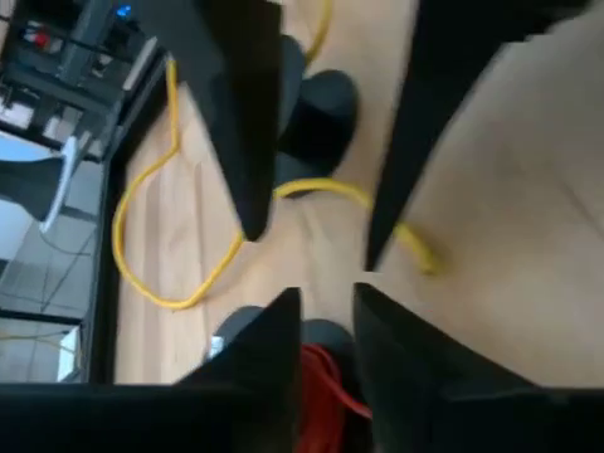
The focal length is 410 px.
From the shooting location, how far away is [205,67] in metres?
0.099

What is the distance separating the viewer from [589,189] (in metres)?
0.103

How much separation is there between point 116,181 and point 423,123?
0.416m

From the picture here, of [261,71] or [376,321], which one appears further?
[261,71]

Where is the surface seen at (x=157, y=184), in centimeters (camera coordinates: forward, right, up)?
(34.3, -12.2, 3.6)

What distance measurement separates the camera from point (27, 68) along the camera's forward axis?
1950 millimetres

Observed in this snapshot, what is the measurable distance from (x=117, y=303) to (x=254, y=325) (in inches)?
12.46

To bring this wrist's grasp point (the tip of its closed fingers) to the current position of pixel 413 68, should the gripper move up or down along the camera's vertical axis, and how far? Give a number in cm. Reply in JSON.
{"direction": "up", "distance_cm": 5.3}

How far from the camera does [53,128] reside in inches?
118.31

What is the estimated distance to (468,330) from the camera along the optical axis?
0.117m

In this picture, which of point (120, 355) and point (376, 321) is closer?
point (376, 321)

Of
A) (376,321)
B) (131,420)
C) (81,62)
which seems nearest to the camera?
(131,420)

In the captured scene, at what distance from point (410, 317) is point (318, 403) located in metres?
0.064

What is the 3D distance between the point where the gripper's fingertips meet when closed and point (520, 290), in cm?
5.1

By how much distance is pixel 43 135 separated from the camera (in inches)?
117.67

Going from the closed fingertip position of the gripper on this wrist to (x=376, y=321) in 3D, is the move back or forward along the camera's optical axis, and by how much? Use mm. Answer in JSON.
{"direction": "back", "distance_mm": 27}

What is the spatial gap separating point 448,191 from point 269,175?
5.8cm

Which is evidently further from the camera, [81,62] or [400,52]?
[81,62]

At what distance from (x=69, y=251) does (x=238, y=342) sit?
3.954 meters

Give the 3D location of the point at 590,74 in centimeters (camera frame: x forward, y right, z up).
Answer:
(11.0, 7.7, 4.1)

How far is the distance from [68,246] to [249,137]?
3993 mm

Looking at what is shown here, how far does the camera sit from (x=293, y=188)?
180 millimetres

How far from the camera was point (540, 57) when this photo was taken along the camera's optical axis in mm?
121

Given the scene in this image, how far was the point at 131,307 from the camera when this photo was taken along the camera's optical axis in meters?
0.325

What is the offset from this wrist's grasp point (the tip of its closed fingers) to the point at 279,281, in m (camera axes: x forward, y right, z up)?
(0.079, -0.018, -0.005)

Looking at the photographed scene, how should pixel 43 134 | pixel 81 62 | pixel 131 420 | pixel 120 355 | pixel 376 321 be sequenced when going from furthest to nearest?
1. pixel 43 134
2. pixel 81 62
3. pixel 120 355
4. pixel 376 321
5. pixel 131 420

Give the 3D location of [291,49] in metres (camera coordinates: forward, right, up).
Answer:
(0.177, -0.005, 0.077)
